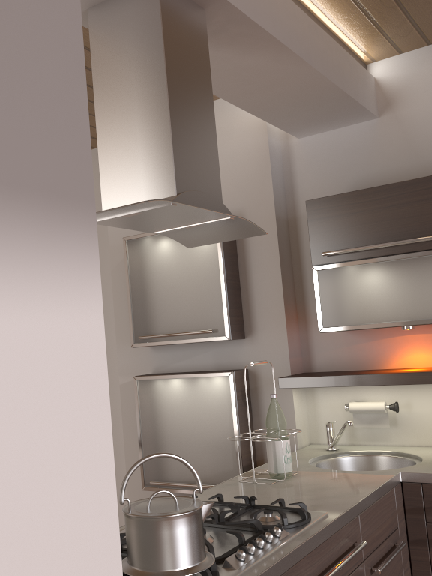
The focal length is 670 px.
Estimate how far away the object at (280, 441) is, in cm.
257.0
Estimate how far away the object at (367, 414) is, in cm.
305.3
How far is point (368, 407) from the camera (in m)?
3.04
